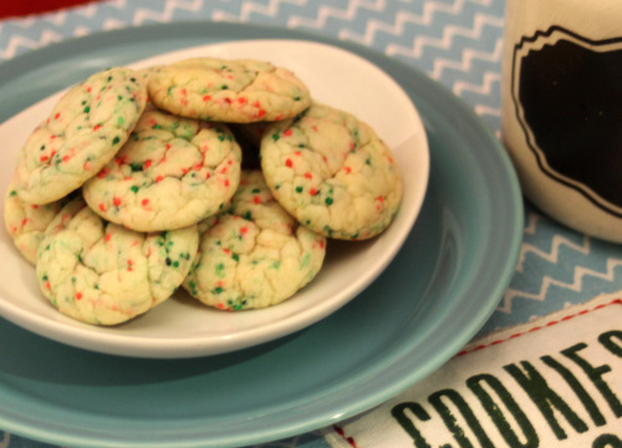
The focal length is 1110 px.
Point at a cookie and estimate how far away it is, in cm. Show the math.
Position in the image: (228, 90)
Endpoints: (148, 85), (310, 96)
Apparent size = √((310 − 148)² + (96 − 85)²) = 162 px
Actual size ≈ 5.9 cm
Depth = focal length × actual size ÷ apparent size = 1110 × 5.9 ÷ 162 = 40.4 cm
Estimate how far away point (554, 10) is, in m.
0.41
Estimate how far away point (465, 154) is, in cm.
46.6
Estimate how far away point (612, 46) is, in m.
0.40
